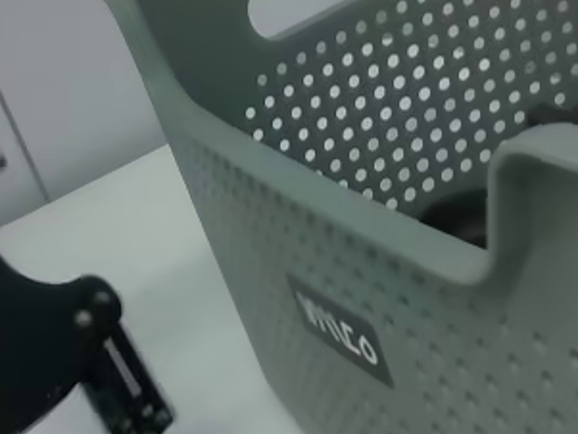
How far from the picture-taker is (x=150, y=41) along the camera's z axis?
0.38 m

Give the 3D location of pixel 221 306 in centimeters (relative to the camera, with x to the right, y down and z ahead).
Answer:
(-3.3, 4.4, 57.3)

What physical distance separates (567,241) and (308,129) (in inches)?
11.85

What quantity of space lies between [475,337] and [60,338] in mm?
130

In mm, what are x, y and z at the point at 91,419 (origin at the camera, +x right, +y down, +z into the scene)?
(-90, 93, 521)

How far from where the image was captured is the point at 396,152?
528mm

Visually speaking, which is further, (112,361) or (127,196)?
(127,196)

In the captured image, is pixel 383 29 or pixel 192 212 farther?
pixel 192 212

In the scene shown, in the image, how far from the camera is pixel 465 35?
52.5cm

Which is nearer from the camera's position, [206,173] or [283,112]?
[206,173]

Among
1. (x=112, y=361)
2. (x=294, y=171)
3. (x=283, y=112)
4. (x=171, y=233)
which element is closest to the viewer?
(x=294, y=171)

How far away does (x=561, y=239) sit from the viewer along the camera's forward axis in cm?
21.1

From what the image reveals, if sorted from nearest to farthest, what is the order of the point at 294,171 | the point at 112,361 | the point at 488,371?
the point at 488,371 → the point at 294,171 → the point at 112,361

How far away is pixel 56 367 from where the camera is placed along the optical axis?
0.33 meters

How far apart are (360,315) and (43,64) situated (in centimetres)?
47.7

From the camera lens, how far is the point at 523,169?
7.99 inches

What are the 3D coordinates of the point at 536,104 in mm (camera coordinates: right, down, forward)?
(112, -51, 550)

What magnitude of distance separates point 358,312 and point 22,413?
0.327 feet

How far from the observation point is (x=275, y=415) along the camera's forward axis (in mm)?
482

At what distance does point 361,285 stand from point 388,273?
0.02 m

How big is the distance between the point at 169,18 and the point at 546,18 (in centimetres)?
17.9

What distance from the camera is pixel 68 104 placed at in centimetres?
75.6

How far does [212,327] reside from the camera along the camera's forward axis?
559 mm
